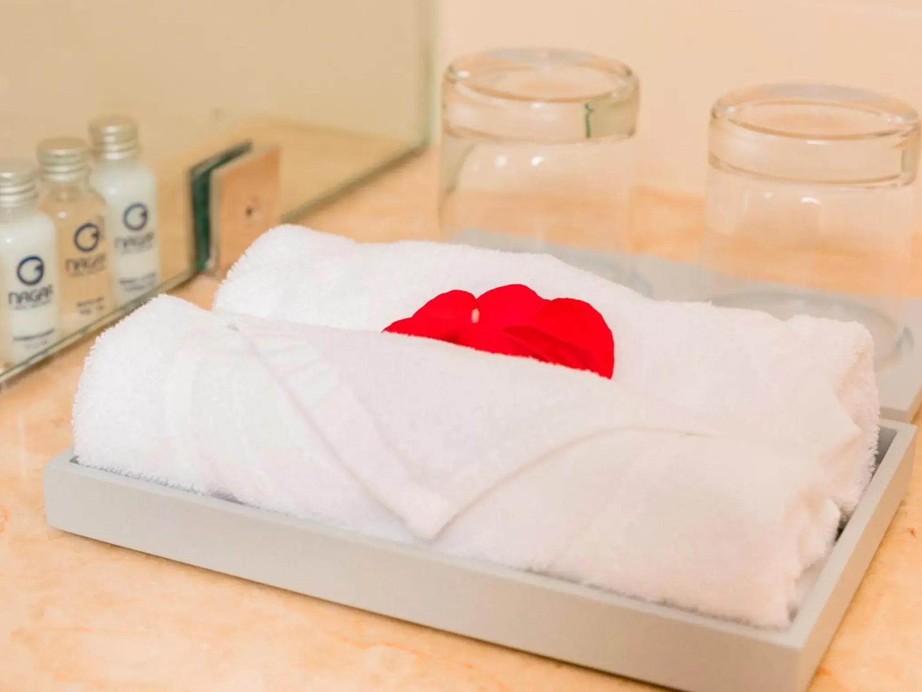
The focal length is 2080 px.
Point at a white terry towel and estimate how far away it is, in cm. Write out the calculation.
Location: (460, 453)
Edges: (84, 369), (830, 537)
Size in pixels = sqrt((830 - 84)^2 + (537 - 369)^2) = 765 px
Actual size ≈ 20.7 cm
Depth = focal length * actual size / size in pixels = 2080 * 20.7 / 765 = 56.3 cm
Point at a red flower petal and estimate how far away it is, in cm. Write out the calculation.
Location: (518, 326)
Edges: (384, 329), (612, 342)
Size in pixels = sqrt((612 - 384)^2 + (342 - 329)^2) = 228 px
Actual size ≈ 6.6 cm
Depth = focal length * actual size / size in pixels = 2080 * 6.6 / 228 = 60.2 cm
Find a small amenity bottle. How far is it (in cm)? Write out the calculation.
Location: (20, 258)
Edges: (9, 159), (32, 354)
Size in pixels = sqrt((32 - 9)^2 + (354 - 159)^2) = 196 px
Actual size ≈ 6.5 cm
Depth = focal length * actual size / size in pixels = 2080 * 6.5 / 196 = 69.0 cm
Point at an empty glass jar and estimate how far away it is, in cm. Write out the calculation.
Location: (812, 203)
Edges: (785, 84), (879, 360)
Size in pixels = sqrt((879 - 785)^2 + (360 - 84)^2) = 292 px
Actual size ≈ 10.4 cm
Depth = focal length * actual size / size in pixels = 2080 * 10.4 / 292 = 74.1 cm
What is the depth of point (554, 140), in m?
0.778
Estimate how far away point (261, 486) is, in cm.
58.1
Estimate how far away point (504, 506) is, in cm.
55.8
